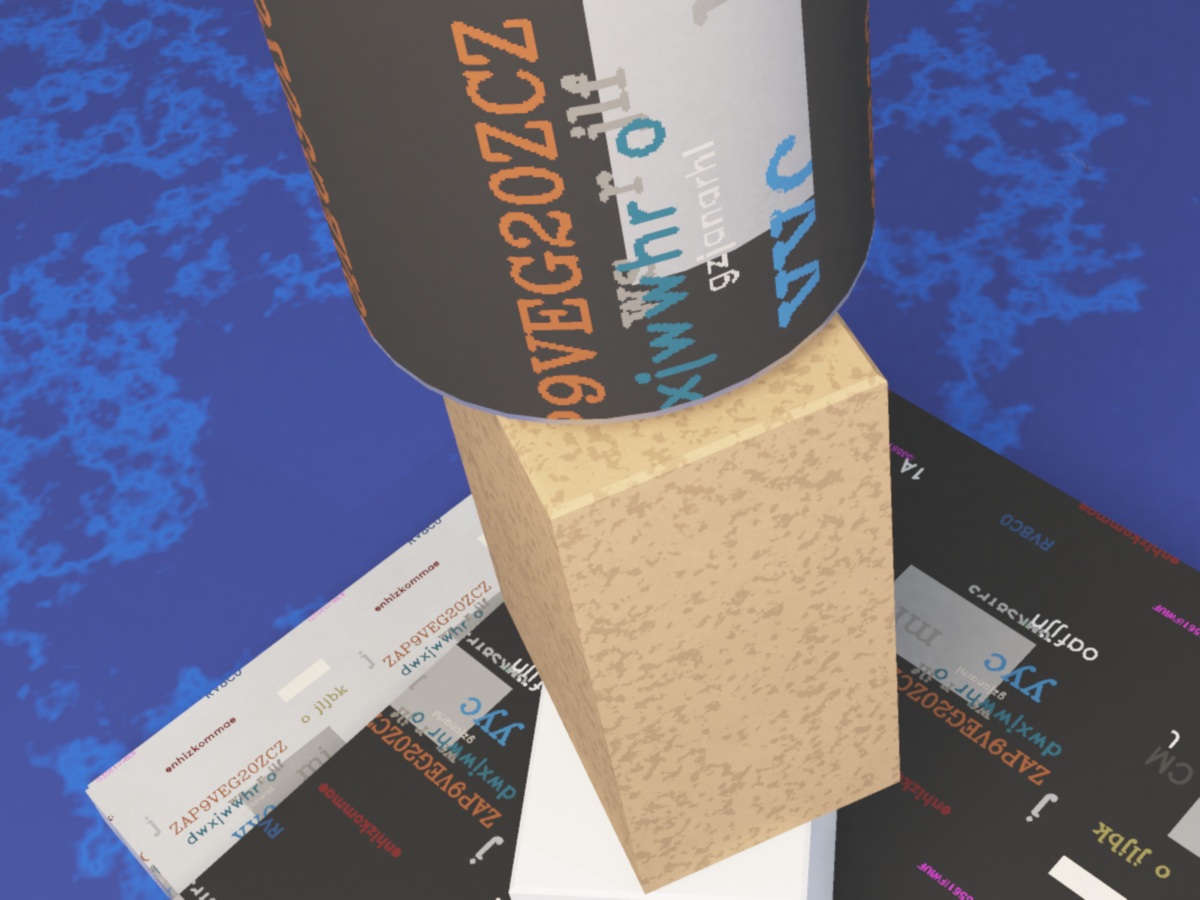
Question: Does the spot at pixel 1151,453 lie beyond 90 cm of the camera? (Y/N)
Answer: N

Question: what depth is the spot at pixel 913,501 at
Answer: 40.9 cm

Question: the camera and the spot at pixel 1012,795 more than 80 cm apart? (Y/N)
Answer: N

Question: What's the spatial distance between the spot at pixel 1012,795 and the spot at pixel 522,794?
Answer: 9.2 cm

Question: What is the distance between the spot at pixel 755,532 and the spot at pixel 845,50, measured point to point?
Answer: 6.2 cm

